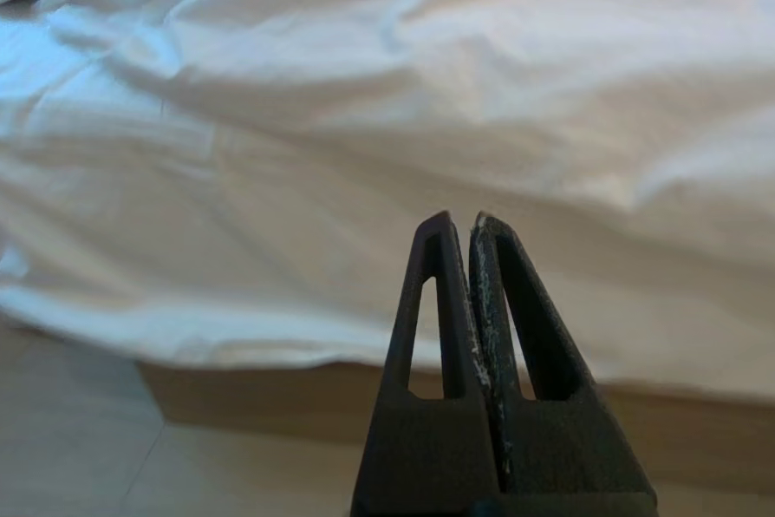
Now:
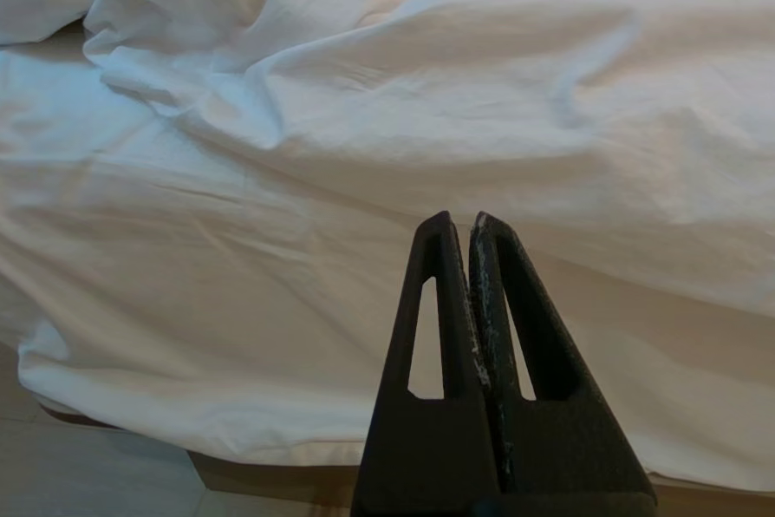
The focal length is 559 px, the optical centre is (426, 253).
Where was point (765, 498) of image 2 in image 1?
[614, 389]
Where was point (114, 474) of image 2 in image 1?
[84, 410]
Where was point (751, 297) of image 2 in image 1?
[539, 184]
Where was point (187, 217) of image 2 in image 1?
[118, 143]
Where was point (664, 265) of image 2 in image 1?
[474, 161]
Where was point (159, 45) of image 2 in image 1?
[98, 4]
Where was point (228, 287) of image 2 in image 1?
[155, 206]
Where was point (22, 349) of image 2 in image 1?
out of view
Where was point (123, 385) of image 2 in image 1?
[75, 300]
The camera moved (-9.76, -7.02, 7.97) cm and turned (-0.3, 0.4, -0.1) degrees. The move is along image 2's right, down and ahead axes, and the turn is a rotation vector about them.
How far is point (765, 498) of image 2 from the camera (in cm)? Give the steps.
Match in image 1: (614, 389)
Lens distortion: small
Without the rotation = (614, 389) rotated by (0.3, -0.4, 0.1) degrees = (609, 386)
Parallax in x = 609 - 765 = -156 px
Pixels from centre = 609 - 426 = 183 px
Depth = (focal length × move right - pixels from centre × move ahead) / parallax = (559 × (-9.76) - 183 × 7.97) / (-156) = (-5455.84 - 1458.51) / (-156) = -6914.35 / (-156) = 44.3 cm
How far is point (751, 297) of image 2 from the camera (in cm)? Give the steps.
Match in image 1: (539, 184)
Lens distortion: small
Without the rotation = (539, 184) rotated by (0.3, -0.4, 0.1) degrees = (535, 181)
Parallax in x = 535 - 751 = -216 px
Pixels from centre = 535 - 426 = 109 px
Depth = (focal length × move right - pixels from centre × move ahead) / parallax = (559 × (-9.76) - 109 × 7.97) / (-216) = (-5455.84 - 868.73) / (-216) = -6324.57 / (-216) = 29.3 cm
